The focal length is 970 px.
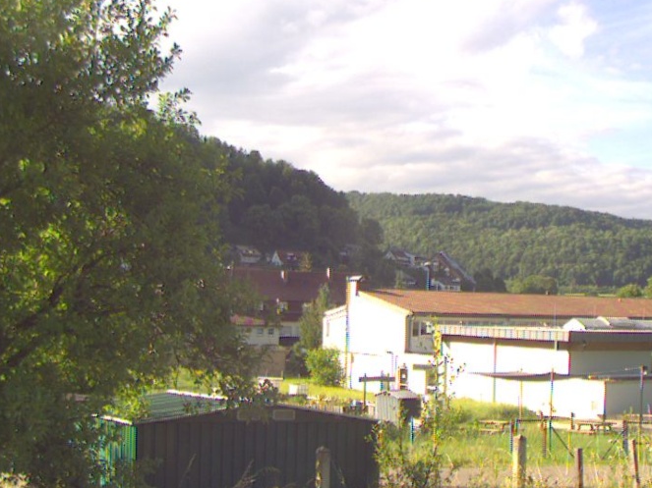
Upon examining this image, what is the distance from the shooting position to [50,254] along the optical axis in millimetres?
7964

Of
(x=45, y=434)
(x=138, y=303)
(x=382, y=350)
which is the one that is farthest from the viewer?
(x=382, y=350)

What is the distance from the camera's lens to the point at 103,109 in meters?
5.91

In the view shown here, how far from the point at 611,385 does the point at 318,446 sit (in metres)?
50.7

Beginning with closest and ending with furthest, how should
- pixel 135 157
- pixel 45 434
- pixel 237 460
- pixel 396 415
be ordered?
pixel 45 434 → pixel 135 157 → pixel 237 460 → pixel 396 415

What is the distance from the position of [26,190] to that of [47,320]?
4.44 feet

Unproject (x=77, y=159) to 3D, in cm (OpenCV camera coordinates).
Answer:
(-167, -53, 657)

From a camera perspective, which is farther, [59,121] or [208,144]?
[208,144]

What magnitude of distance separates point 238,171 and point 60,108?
1.47 metres

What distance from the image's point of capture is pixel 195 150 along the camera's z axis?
7.42m

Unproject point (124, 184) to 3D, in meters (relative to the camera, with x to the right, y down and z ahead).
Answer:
(-1.41, -0.39, 6.83)

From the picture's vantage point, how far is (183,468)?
8.50 m

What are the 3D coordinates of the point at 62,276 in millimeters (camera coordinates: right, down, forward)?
(-1912, 234, 7004)

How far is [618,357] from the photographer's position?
197ft

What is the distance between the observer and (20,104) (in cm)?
634

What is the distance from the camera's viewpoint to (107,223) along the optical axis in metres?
7.98

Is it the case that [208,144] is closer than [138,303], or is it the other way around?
[138,303]

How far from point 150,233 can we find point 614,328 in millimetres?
55439

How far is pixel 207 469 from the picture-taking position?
28.2ft

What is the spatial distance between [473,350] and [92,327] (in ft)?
199

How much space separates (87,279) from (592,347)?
181 ft

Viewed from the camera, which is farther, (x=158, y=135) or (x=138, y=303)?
(x=158, y=135)

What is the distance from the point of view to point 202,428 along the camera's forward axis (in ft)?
28.2
